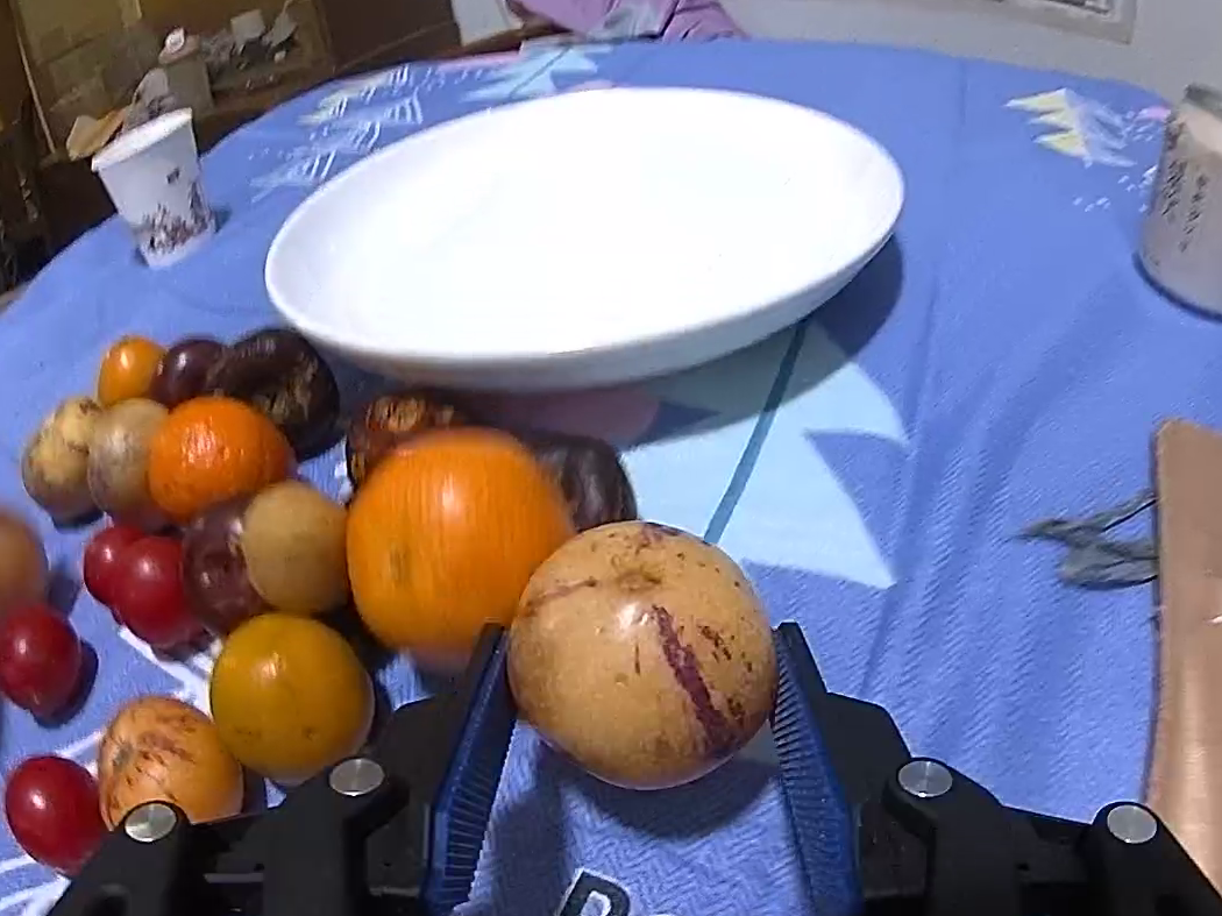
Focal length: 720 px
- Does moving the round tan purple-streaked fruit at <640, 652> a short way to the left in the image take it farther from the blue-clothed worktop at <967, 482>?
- yes
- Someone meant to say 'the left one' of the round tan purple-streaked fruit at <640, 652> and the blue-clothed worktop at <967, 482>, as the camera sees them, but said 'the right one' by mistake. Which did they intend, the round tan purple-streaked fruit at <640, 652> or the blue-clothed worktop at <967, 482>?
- the round tan purple-streaked fruit
